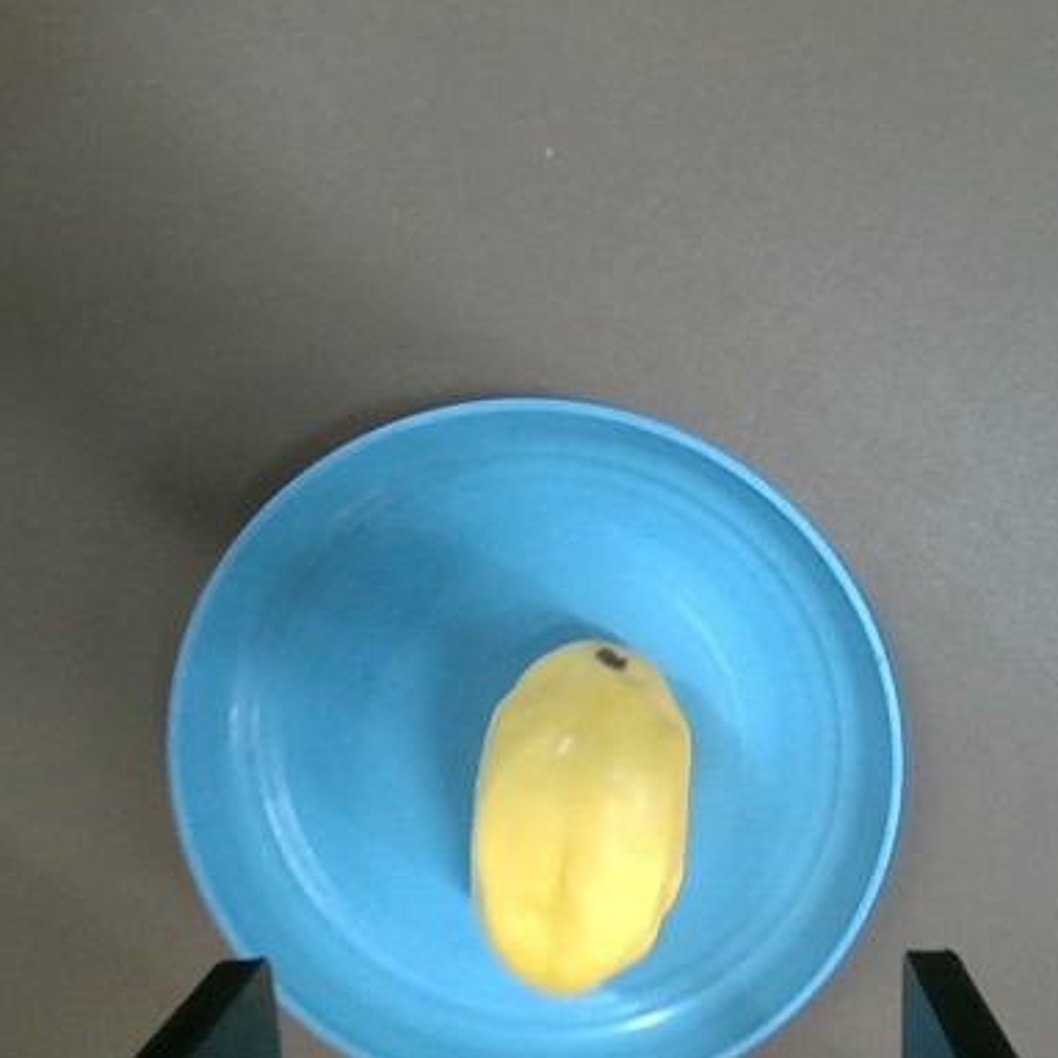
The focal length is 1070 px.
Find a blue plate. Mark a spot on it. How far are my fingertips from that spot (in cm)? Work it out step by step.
Where the fingertips would meet: at (594, 1026), depth ≈ 16.4 cm
Blue plate: at (327, 716), depth ≈ 29.7 cm
Ahead = object depth − fingertip depth = 29.7 − 16.4 = 13.3 cm
Right of the fingertips ≈ -8.3 cm
Down from the fingertips ≈ -3.8 cm
Total distance = √(ahead² + right² + down²) = √(13.3² + (-8.3)² + (-3.8)²) = 16.1 cm
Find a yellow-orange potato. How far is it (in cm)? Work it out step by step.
Location: (578, 816)
Edges: (567, 991), (594, 642)
Size in the image = √((594 − 567)² + (991 − 642)²) = 350 px
True size ≈ 8.7 cm
Depth = focal length × true size ÷ size in the image = 1070 × 8.7 ÷ 350 = 26.6 cm
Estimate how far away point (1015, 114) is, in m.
0.28
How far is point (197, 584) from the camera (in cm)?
30.0
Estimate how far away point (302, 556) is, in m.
0.28
